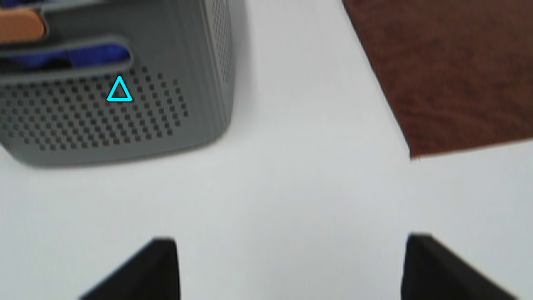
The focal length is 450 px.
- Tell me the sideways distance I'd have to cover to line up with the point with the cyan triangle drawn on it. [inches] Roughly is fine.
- left 6 inches
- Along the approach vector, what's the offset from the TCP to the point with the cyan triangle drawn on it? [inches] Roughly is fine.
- ~11 inches
